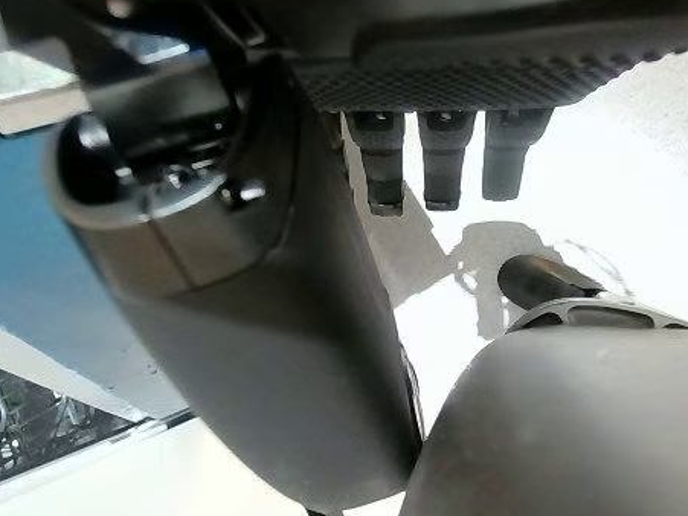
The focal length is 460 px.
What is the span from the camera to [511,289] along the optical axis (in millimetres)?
622

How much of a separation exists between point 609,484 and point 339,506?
0.052 metres

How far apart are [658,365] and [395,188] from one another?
0.122 m

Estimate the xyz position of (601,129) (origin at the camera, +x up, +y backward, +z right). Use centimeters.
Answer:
(17.7, -60.6, 35.2)

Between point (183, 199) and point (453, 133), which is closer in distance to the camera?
point (183, 199)

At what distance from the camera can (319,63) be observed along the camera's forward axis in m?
0.070

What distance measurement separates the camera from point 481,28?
0.065 m

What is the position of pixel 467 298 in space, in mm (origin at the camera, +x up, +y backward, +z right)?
(-59, -668, 185)

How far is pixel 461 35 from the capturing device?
6.5 centimetres

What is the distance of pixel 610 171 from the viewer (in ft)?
1.961

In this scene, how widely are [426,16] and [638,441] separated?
0.067 metres

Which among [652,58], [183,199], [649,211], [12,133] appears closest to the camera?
[183,199]

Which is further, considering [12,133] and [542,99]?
[12,133]

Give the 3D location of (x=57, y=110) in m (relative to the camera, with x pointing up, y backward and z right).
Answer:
(0.039, -0.135, -0.075)

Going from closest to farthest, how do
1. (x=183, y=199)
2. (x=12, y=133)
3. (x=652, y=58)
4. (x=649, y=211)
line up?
(x=183, y=199) → (x=652, y=58) → (x=12, y=133) → (x=649, y=211)

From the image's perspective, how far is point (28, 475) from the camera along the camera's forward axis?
0.465m

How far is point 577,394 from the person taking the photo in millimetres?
70

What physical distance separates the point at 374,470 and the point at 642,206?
63.8cm

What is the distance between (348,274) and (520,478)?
0.122ft

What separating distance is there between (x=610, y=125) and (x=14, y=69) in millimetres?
662

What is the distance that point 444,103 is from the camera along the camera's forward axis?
90mm

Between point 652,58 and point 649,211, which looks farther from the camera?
point 649,211

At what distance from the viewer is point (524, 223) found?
2.092 ft
